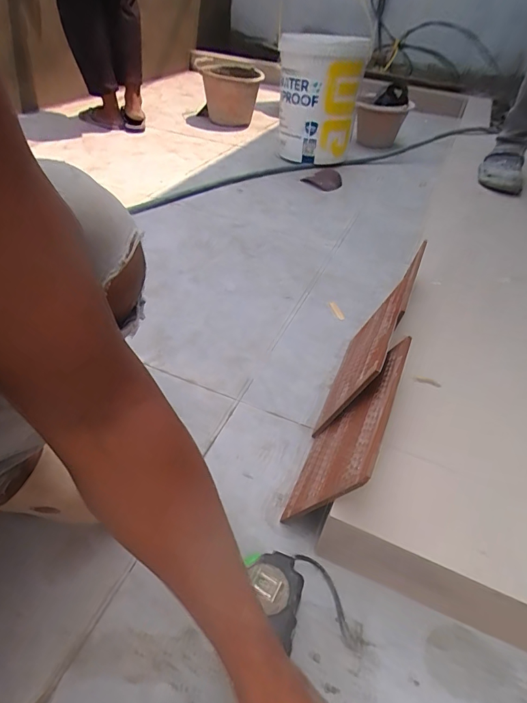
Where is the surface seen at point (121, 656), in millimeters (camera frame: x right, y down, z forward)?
(-146, 312, 427)

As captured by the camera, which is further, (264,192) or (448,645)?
(264,192)

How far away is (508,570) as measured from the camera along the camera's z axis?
41.9cm

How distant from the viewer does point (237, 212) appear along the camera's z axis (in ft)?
3.935

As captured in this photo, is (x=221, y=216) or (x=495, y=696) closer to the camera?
(x=495, y=696)

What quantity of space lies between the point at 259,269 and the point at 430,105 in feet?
6.443

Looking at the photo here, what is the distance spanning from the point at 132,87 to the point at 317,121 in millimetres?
740

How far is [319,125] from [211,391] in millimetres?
1102

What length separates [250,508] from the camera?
0.555m

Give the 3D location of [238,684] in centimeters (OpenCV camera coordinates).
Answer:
(-1.8, 24.1, 30.2)

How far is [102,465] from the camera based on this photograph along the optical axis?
277 millimetres

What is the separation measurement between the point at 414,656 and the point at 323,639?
97 mm

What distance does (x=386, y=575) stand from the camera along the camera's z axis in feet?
1.611

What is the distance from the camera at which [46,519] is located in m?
0.506

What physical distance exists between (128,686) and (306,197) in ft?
4.030

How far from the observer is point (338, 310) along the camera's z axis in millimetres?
889

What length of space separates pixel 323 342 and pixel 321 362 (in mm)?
65

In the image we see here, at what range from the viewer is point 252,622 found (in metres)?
0.299

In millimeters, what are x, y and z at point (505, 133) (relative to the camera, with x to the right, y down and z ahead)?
(744, -670, 1284)

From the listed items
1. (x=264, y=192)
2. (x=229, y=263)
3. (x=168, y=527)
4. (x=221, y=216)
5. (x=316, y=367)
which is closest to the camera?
(x=168, y=527)

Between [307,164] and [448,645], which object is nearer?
[448,645]

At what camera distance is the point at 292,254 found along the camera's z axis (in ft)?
3.414

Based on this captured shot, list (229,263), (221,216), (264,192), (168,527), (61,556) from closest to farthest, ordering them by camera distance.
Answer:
(168,527)
(61,556)
(229,263)
(221,216)
(264,192)
